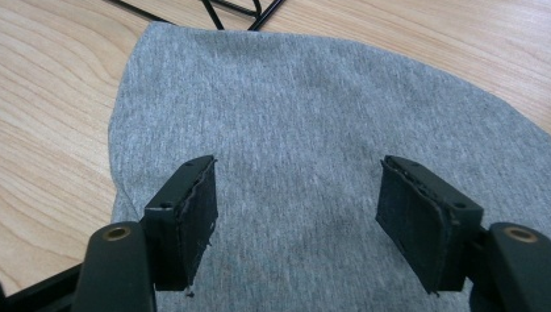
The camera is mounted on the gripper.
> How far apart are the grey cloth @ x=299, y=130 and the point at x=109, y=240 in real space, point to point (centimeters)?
About 9.7 cm.
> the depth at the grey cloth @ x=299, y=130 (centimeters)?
About 14.1 cm.
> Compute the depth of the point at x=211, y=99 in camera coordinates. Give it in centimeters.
About 14.5 cm.
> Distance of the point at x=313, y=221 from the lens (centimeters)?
About 12.1 cm.
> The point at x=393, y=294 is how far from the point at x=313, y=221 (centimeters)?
About 4.0 cm.
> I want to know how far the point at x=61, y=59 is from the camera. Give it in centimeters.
About 16.6 cm.
